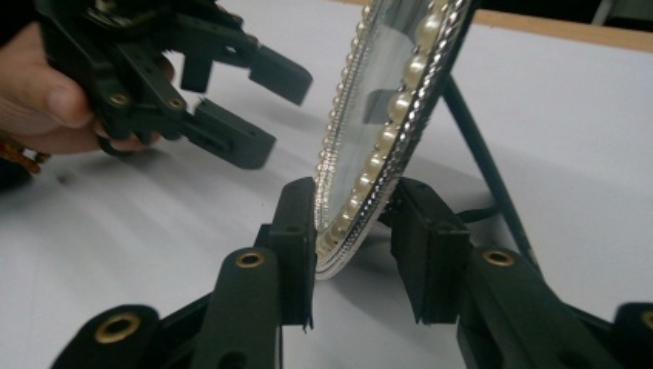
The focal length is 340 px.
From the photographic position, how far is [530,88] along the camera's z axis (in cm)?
27.6

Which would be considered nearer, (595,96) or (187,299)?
(187,299)

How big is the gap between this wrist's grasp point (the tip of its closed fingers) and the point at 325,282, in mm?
74

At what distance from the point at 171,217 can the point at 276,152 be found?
8.3 centimetres

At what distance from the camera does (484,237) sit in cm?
18.2

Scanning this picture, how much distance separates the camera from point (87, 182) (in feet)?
0.800

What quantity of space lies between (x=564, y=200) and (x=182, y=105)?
0.213m

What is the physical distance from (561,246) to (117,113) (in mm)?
225

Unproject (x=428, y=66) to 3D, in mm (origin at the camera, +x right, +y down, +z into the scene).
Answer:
(20, -23, 65)

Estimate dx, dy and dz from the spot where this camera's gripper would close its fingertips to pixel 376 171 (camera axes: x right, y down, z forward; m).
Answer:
(0.003, -0.009, -0.035)

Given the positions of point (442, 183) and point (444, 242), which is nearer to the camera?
point (444, 242)

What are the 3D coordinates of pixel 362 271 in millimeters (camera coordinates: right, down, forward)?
(19, 45, 174)

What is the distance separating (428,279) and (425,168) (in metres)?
0.157

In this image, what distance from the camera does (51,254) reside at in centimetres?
20.0

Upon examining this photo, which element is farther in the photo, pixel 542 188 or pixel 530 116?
pixel 530 116

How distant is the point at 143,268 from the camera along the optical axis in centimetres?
18.7

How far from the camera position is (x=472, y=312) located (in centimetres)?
6.9

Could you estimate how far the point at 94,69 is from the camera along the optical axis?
147 millimetres

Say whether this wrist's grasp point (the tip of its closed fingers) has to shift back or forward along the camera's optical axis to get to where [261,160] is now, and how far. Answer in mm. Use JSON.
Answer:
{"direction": "forward", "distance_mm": 56}

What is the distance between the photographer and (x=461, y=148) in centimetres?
23.2

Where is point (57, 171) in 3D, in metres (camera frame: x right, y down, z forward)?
(-0.207, -0.010, 0.256)

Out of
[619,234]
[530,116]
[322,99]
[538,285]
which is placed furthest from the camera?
[322,99]

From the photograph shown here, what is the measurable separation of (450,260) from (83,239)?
22.3 centimetres

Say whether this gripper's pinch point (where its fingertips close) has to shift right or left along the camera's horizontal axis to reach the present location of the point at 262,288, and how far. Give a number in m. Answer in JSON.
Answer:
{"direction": "left", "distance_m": 0.020}

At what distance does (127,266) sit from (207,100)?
10.8 cm

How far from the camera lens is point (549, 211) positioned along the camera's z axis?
0.621 ft

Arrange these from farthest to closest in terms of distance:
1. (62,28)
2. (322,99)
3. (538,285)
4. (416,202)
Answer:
(322,99) → (62,28) → (416,202) → (538,285)
